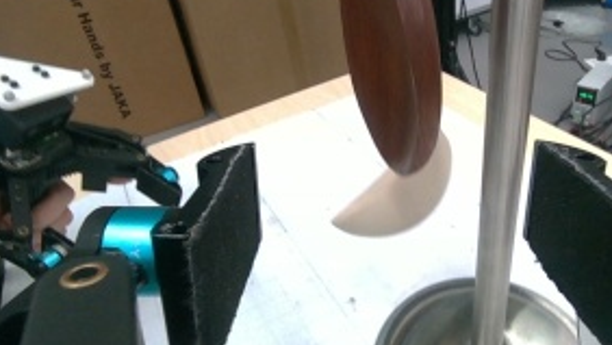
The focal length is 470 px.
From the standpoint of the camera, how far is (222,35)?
6.041 ft

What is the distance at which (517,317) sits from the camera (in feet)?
1.060

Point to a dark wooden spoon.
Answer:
[396,29]

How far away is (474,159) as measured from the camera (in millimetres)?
487

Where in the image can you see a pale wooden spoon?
[400,194]

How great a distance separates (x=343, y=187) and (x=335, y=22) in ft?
5.530

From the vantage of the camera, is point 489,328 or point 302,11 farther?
point 302,11

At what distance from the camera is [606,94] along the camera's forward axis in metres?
1.546

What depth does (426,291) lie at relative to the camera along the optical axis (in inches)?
14.19

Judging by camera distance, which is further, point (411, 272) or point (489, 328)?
point (411, 272)

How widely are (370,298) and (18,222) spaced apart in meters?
0.244

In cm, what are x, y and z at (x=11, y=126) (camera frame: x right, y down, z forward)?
(-18.5, -2.9, 31.2)

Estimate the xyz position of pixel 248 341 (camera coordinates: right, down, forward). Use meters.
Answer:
(-0.042, 0.126, 0.359)

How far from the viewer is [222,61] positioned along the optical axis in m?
1.890

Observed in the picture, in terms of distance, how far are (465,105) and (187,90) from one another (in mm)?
1573

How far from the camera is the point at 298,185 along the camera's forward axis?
50.4 cm

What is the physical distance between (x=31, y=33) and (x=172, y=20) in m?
0.468

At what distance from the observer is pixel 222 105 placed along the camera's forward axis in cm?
197.5

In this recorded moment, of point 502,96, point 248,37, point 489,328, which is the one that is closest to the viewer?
point 502,96
